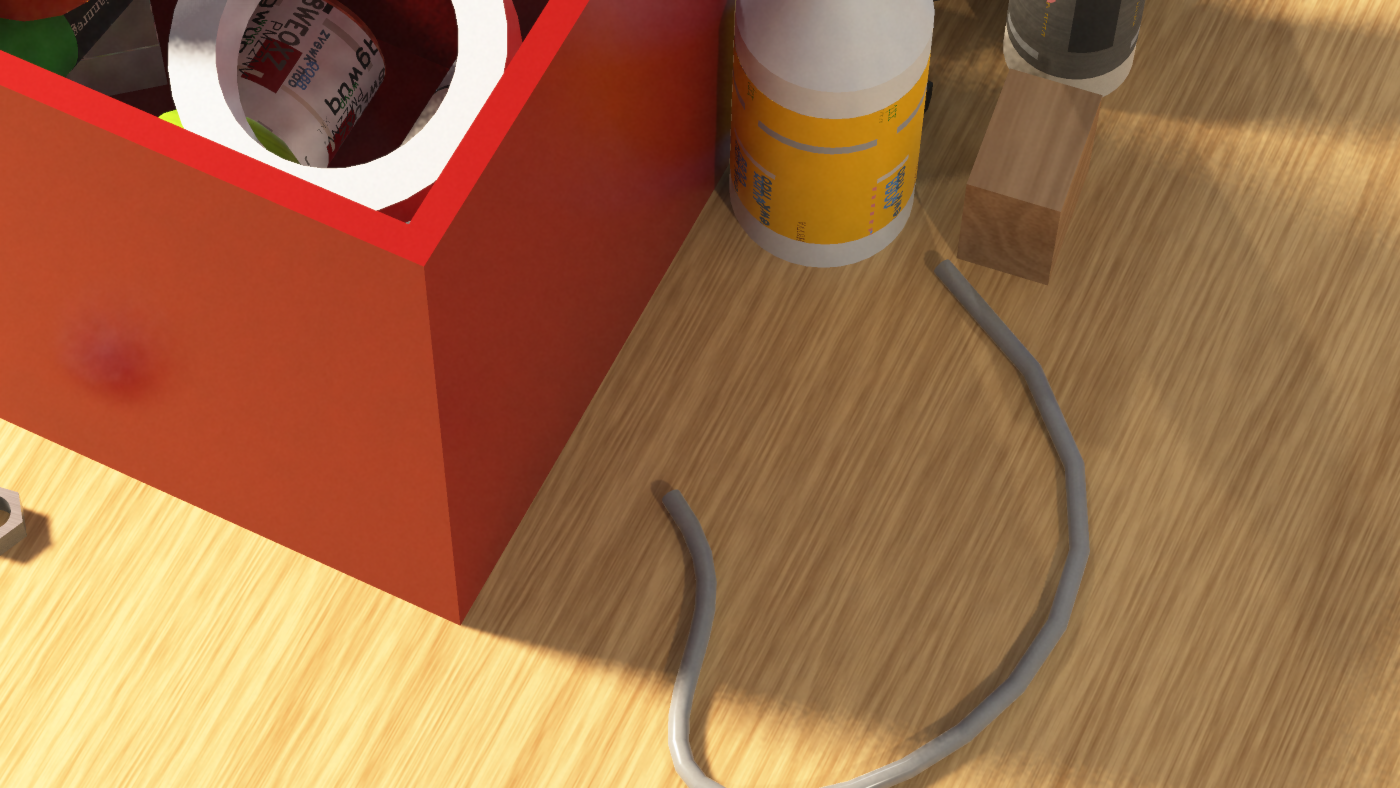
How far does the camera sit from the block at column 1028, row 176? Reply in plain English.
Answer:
The range from the camera to the block at column 1028, row 176 is 48.0 inches.
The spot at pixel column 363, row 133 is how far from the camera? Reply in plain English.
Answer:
The camera is separated from the spot at pixel column 363, row 133 by 50.3 inches.
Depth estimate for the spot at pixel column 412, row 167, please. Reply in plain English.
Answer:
In camera coordinates, the spot at pixel column 412, row 167 has a depth of 43.4 inches.
